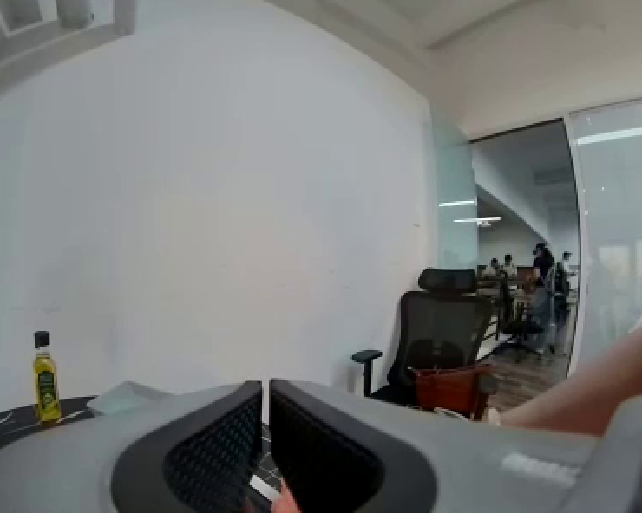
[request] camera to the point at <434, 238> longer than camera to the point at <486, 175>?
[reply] No.
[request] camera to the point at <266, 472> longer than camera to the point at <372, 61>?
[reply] No.
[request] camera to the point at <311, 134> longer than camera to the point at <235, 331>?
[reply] Yes.
